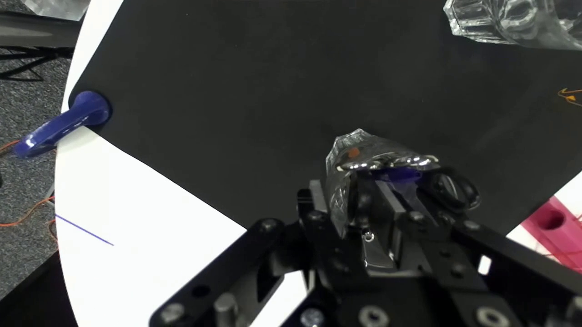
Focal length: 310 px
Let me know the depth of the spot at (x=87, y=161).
0.302 metres
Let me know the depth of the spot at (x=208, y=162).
0.304 metres
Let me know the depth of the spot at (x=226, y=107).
0.287 metres
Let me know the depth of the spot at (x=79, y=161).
0.302 metres
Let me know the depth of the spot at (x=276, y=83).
0.280 metres
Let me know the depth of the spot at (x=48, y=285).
1.075 metres
